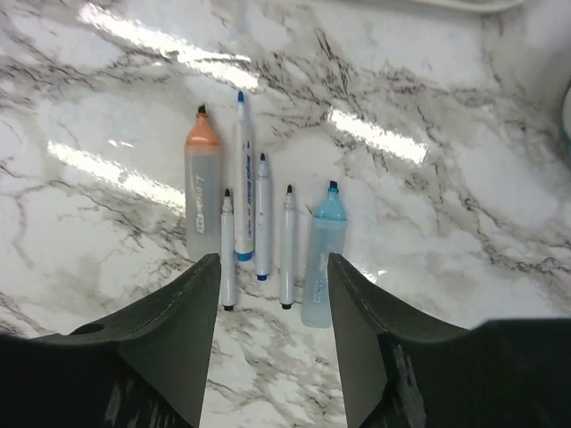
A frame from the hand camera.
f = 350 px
Prompt: Say which is nearer to the lens: pixel x=311, y=49 or pixel x=96, y=294. Reply in plain English.
Response: Between pixel x=311, y=49 and pixel x=96, y=294, the one more in the foreground is pixel x=311, y=49.

Prompt: What's the z-distance of pixel x=388, y=273 from the camera? A rough figure will do. Reply in plain English.
Response: The z-distance from the camera to pixel x=388, y=273 is 0.25m.

Prompt: Which has the lower depth value, pixel x=487, y=64 or pixel x=4, y=312? Reply in plain English.
Response: For pixel x=487, y=64 versus pixel x=4, y=312, closer to the camera is pixel x=487, y=64.

Prompt: At what distance from the camera does pixel x=295, y=193 appear? A rough figure will do. Reply in plain English.
Response: The camera is separated from pixel x=295, y=193 by 0.24m.

Prompt: How much is the distance from pixel x=96, y=294 to pixel x=4, y=312? A rough figure will do. Reply in plain English.
Response: A straight line from pixel x=96, y=294 to pixel x=4, y=312 would be 0.08m long.

Prompt: Give the depth of pixel x=502, y=255 relative to the camera. A rough figure will do. Reply in plain English.
Response: In this image, the depth of pixel x=502, y=255 is roughly 0.24m.

